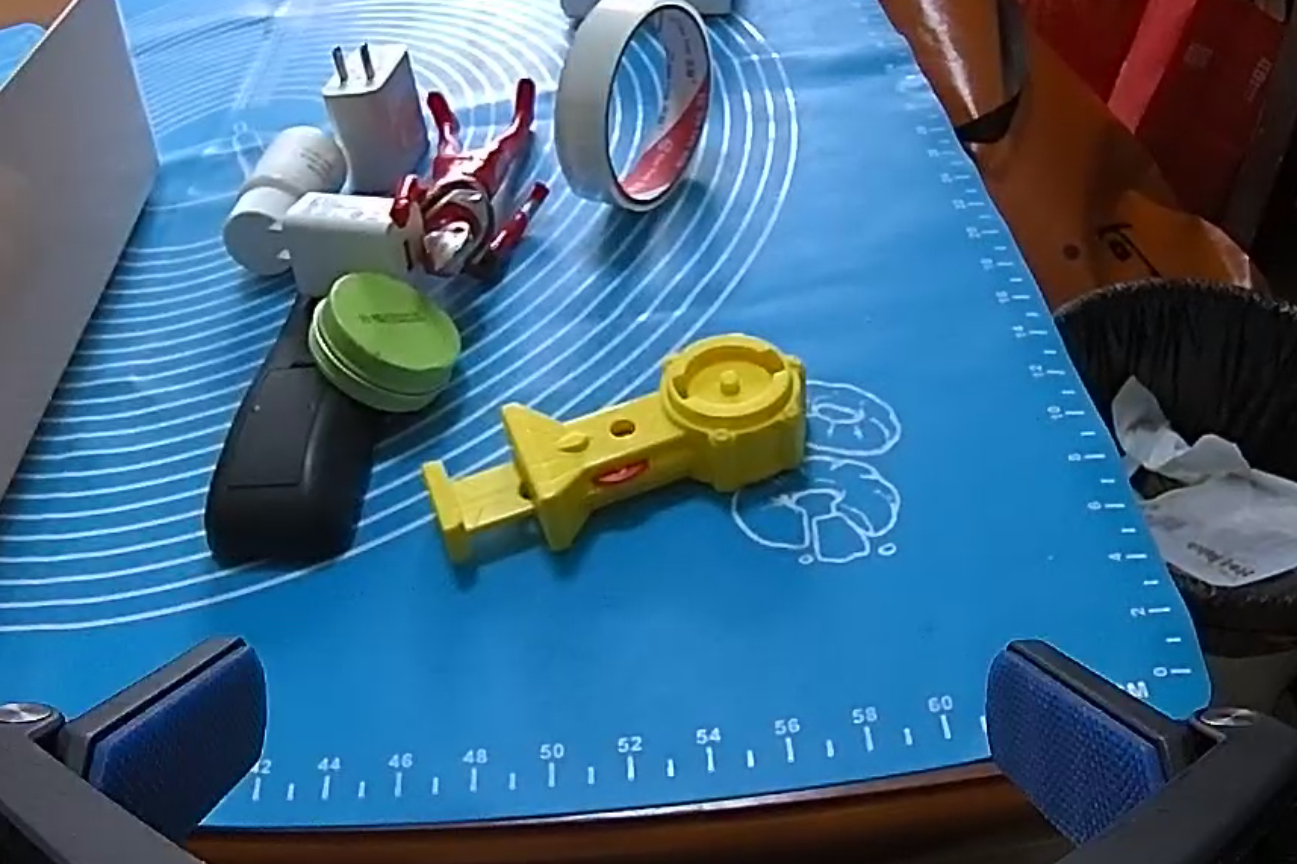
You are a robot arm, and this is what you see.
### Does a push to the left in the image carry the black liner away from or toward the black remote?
toward

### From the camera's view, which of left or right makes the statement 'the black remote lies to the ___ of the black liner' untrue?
right

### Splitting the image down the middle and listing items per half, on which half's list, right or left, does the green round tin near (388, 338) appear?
left

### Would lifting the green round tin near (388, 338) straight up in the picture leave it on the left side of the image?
yes

